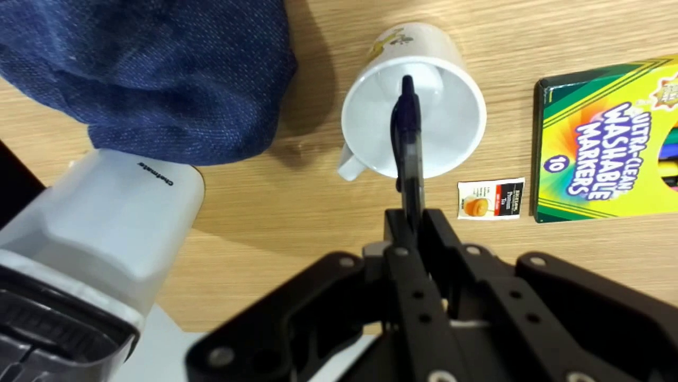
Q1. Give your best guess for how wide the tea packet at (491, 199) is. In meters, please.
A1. 0.063 m

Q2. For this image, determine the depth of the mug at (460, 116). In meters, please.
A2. 0.264 m

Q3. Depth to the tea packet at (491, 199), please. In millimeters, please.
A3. 408 mm

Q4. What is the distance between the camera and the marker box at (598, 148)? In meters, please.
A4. 0.341 m

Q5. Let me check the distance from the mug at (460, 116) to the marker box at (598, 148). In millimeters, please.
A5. 164 mm

